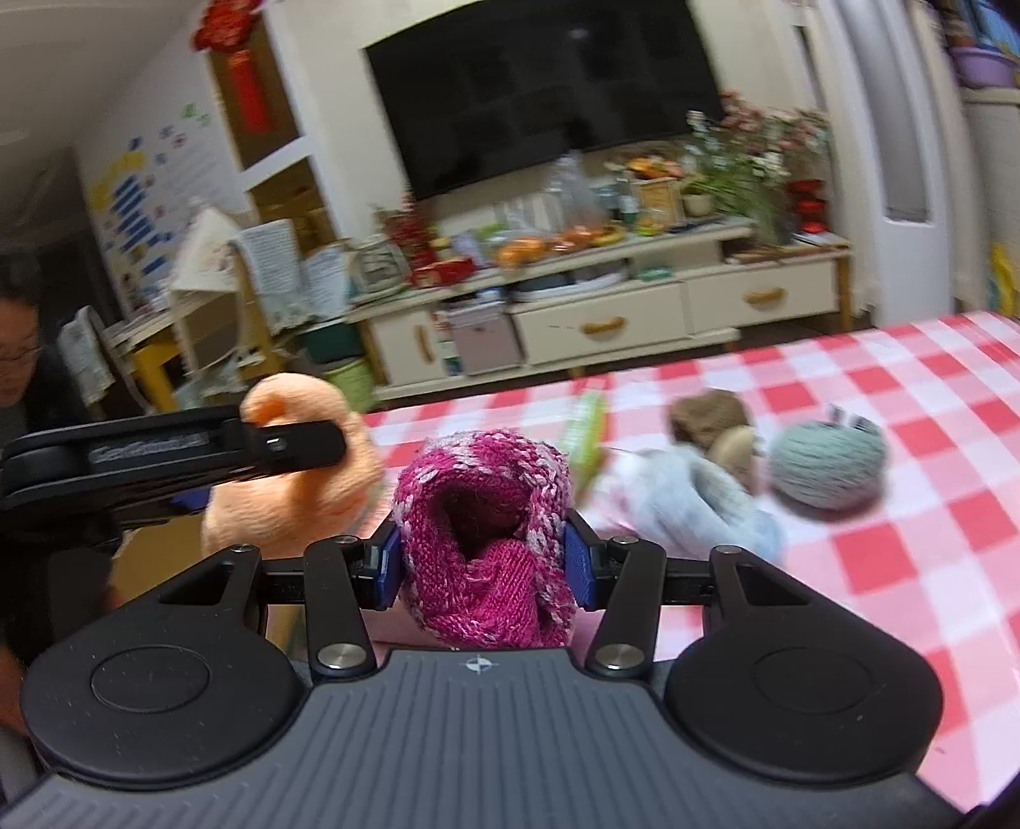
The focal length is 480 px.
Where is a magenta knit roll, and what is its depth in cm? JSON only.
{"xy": [479, 505], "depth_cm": 12.5}
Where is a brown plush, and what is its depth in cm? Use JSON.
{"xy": [699, 418], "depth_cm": 30.7}
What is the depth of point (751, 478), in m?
0.313
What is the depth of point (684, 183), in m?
1.293
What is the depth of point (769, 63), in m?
1.058
